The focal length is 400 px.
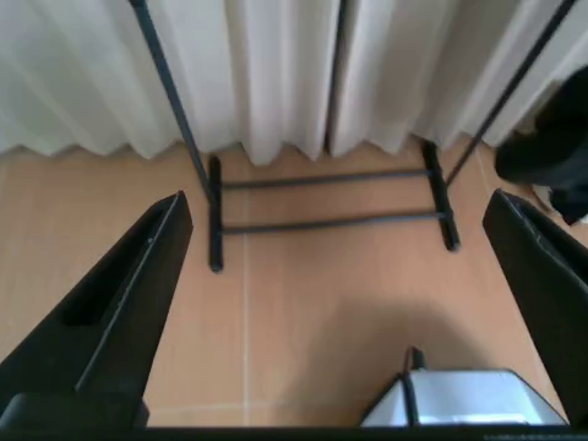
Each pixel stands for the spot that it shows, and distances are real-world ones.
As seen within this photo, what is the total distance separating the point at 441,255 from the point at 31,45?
4.148ft

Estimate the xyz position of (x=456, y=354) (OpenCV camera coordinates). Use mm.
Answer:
(472, 391, 1151)

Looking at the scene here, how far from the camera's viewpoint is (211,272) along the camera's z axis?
1266mm

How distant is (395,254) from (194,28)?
0.856m

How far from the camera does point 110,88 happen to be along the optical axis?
1105 mm

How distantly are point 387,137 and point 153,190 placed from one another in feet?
2.663

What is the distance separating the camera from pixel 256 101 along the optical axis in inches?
43.66

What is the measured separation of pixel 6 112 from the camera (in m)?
1.224

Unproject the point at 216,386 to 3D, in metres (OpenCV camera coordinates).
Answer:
(-0.218, 0.462, 1.127)

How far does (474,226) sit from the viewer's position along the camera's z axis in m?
1.318

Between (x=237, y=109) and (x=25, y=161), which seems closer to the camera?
(x=237, y=109)

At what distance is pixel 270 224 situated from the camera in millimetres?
1327

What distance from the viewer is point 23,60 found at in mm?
1032

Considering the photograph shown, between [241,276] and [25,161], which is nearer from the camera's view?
[241,276]

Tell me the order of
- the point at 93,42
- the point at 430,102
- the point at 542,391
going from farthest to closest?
1. the point at 430,102
2. the point at 542,391
3. the point at 93,42

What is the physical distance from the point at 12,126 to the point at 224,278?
819mm

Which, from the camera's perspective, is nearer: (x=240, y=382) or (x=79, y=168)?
(x=240, y=382)

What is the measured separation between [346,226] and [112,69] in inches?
31.79

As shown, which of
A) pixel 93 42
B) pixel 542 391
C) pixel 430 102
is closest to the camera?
pixel 93 42

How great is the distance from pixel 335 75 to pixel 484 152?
70.7 cm

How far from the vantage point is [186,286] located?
124.3 centimetres

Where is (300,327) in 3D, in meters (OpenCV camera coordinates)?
(0.018, 0.317, 1.192)

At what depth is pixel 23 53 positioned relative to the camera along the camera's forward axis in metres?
1.010
